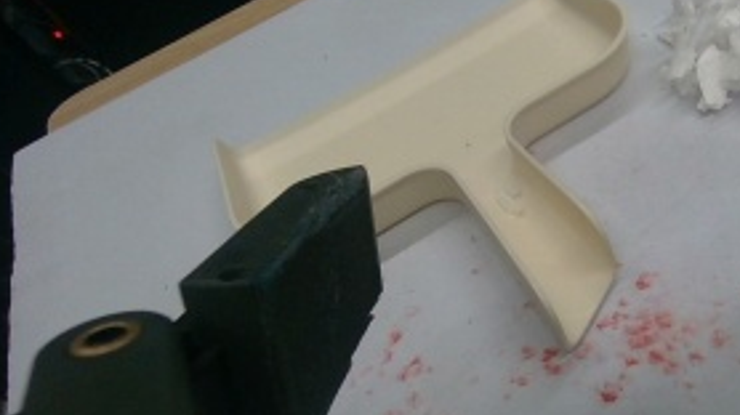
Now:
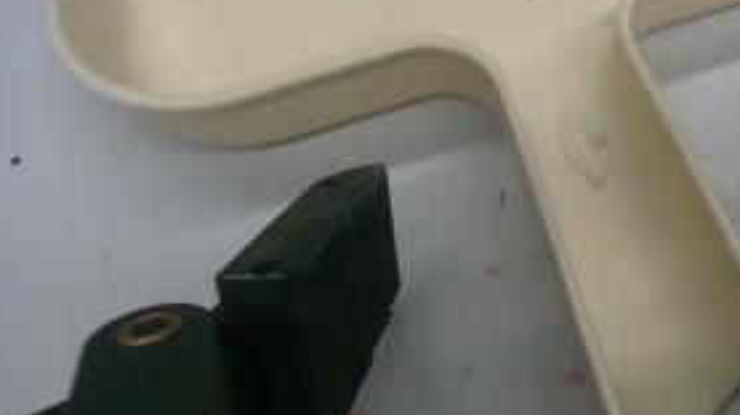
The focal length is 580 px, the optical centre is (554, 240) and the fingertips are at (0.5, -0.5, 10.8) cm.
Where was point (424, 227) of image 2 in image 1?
[432, 265]
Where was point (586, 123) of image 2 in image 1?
[508, 190]
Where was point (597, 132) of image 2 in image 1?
[514, 192]
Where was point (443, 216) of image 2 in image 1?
[440, 257]
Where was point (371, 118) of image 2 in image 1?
[399, 224]
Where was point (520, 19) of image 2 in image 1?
[465, 155]
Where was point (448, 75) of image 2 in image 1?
[432, 188]
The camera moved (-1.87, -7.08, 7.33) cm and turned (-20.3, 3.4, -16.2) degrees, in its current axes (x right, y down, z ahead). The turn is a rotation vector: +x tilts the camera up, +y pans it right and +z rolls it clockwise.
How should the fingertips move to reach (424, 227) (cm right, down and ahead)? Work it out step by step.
In image 1: (432, 265)
Lens distortion: small
Without the rotation = (432, 265) rotated by (20.3, -3.4, 16.2) degrees = (415, 11)
Parallax in y = 11 - 227 = -216 px
Pixels from centre = 11 - 240 = -229 px
Depth = (focal length × move down - pixels from centre × move ahead) / parallax = (580 × (-7.08) - (-229) × 7.33) / (-216) = (-4106.4 - (-1678.57)) / (-216) = -2427.83 / (-216) = 11.2 cm
Right of the camera = (x - centre x) × depth / focal length = (424 - 554) × 11.2 / 580 = -2.5 cm
Down from the camera = (y - centre y) × depth / focal length = (227 - 240) × 11.2 / 580 = -0.3 cm
From the fingertips = (right, down, depth) - fingertips = (-2.5, -0.3, 11.2) - (0.5, -0.5, 10.8) = (-3.0, 0.2, 0.4) cm
Between the fingers? maybe
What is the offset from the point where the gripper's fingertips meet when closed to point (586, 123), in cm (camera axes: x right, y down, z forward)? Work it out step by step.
In image 1: (508, 190)
Lens distortion: small
Without the rotation = (508, 190) rotated by (20.3, -3.4, 16.2) degrees = (515, -49)
Parallax in y = -49 - 123 = -172 px
Pixels from centre = -49 - 240 = -289 px
Depth = (focal length × move down - pixels from centre × move ahead) / parallax = (580 × (-7.08) - (-289) × 7.33) / (-172) = (-4106.4 - (-2118.37)) / (-172) = -1988.03 / (-172) = 11.6 cm
Right of the camera = (x - centre x) × depth / focal length = (586 - 554) × 11.6 / 580 = 0.6 cm
Down from the camera = (y - centre y) × depth / focal length = (123 - 240) × 11.6 / 580 = -2.3 cm
From the fingertips = (right, down, depth) - fingertips = (0.6, -2.3, 11.6) - (0.5, -0.5, 10.8) = (0.1, -1.8, 0.8) cm
Between the fingers? maybe
